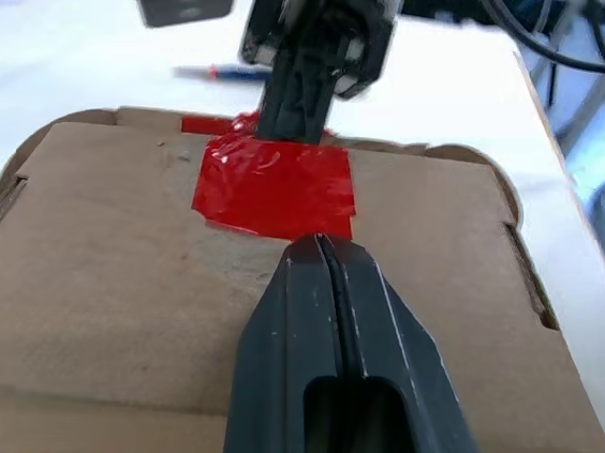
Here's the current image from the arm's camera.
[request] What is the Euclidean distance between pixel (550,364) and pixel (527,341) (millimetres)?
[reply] 7 millimetres
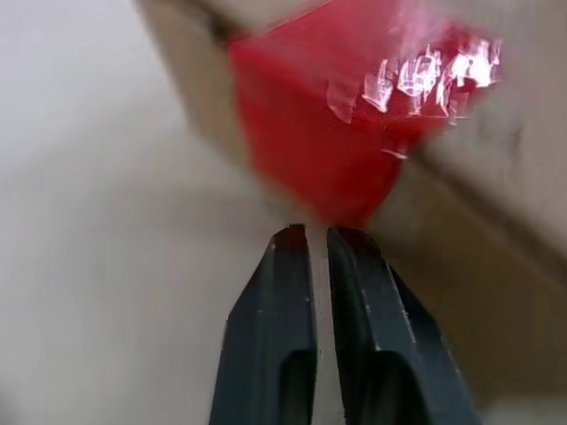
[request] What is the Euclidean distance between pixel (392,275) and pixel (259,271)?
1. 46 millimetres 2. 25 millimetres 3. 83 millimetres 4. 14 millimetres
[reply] 2. 25 millimetres
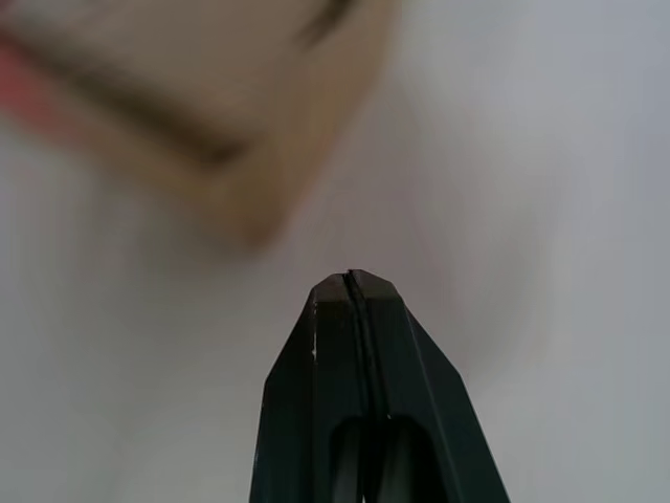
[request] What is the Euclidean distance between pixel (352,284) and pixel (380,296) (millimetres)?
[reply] 9 millimetres
